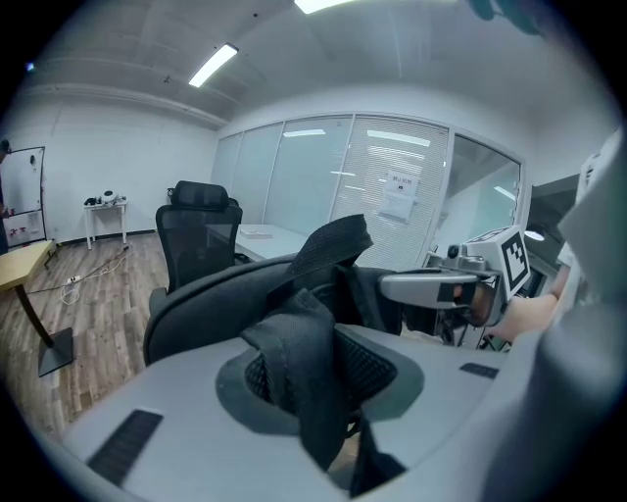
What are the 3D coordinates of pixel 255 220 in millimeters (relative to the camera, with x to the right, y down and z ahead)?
(-945, -504, 2247)

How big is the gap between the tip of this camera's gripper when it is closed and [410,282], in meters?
0.090

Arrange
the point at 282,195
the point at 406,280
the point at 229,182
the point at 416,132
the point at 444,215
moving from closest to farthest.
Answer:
the point at 406,280 → the point at 416,132 → the point at 282,195 → the point at 229,182 → the point at 444,215

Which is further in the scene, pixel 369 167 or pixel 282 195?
pixel 282 195

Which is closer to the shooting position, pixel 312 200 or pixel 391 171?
pixel 391 171

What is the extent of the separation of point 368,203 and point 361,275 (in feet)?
4.886

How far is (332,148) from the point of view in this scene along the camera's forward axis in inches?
59.83

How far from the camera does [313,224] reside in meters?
1.782

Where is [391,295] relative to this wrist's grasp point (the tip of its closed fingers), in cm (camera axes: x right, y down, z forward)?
(6.9, -0.9, 2.5)

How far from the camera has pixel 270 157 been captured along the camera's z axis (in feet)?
6.404

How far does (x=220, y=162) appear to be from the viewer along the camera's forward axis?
257.7 centimetres

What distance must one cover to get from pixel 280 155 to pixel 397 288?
2309mm

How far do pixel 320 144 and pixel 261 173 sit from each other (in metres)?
1.038

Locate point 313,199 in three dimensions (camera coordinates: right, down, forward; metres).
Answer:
(-0.016, -0.634, 1.741)

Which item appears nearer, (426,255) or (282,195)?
(426,255)

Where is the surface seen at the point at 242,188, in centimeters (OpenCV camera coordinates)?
(-124.7, -109.4, 231.3)

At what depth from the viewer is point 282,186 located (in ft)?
6.311

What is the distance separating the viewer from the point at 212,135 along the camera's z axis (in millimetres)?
2465

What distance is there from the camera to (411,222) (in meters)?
1.264

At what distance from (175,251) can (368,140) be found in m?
1.925

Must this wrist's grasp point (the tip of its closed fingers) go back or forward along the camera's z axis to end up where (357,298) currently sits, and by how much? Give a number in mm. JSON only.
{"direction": "forward", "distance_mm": 23}

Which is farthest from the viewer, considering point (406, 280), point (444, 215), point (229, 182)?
point (444, 215)

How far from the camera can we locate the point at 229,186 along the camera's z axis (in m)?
2.486

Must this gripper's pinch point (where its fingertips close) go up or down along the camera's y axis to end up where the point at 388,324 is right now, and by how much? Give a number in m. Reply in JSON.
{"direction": "down", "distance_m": 0.025}

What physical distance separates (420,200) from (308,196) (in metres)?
1.246

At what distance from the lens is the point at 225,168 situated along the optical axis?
8.196ft

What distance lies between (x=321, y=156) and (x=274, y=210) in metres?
0.965
